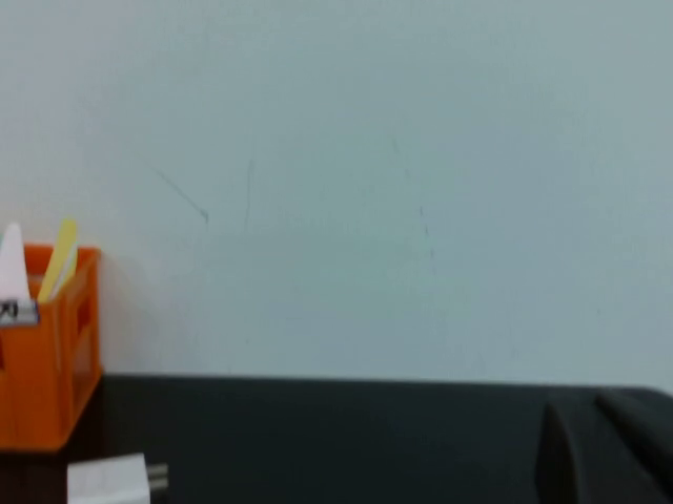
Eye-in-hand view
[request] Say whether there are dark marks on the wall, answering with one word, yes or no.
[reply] Yes
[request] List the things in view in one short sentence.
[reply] An orange crate holding some white and yellow items, a white block-shaped object with metal prongs, and a dark gripper at the edge are in view.
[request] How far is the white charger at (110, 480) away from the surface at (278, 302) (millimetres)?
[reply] Roughly 242 millimetres.
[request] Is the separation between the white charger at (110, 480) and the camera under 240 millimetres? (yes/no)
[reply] No.
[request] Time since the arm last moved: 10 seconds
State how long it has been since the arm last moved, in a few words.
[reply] 10 seconds
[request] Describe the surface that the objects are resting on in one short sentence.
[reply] The objects rest on a dark, flat surface in front of a pale, scuffed wall.
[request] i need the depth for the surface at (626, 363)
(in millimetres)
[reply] Roughly 697 millimetres.
